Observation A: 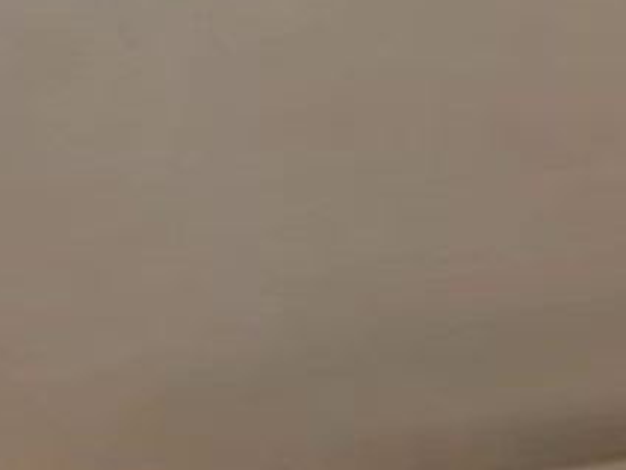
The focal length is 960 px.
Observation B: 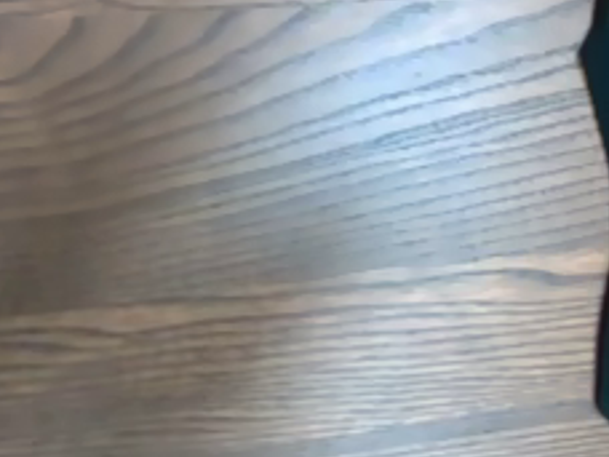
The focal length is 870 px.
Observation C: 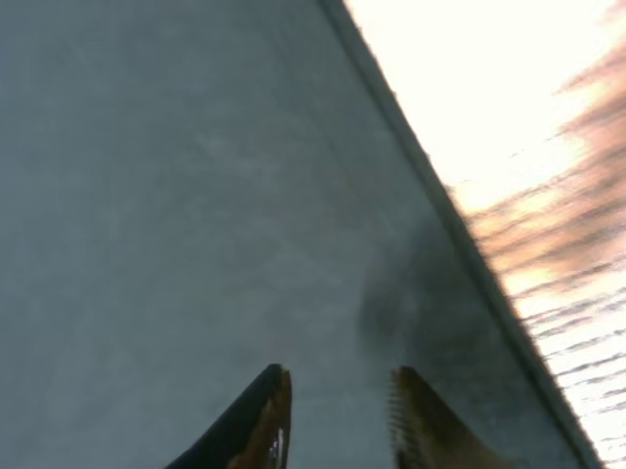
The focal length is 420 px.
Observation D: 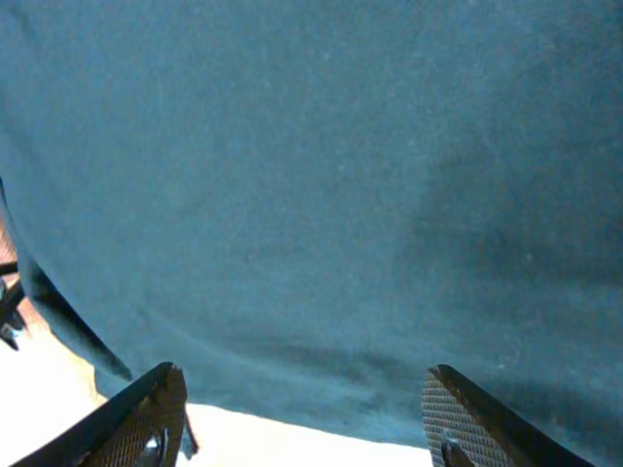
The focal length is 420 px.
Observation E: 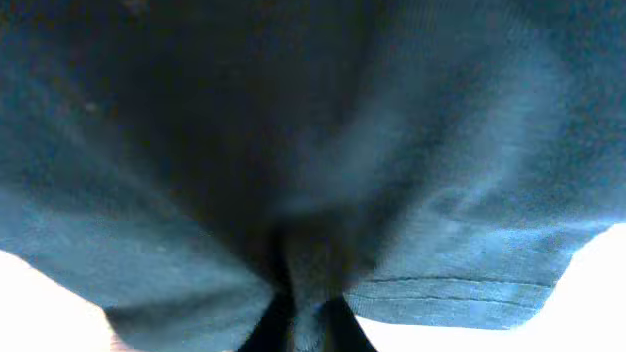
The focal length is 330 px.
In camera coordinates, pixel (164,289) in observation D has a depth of 0.308 m.
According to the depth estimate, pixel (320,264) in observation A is 0.652 m from the camera.
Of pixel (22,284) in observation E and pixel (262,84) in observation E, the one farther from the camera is pixel (22,284) in observation E.
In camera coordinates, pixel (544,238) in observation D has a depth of 0.149 m.
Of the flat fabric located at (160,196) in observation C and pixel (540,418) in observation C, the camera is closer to pixel (540,418) in observation C.
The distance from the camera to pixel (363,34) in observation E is 0.061 m.
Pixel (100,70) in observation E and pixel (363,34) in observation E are 0.051 m apart.
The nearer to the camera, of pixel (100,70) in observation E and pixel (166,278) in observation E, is pixel (100,70) in observation E.
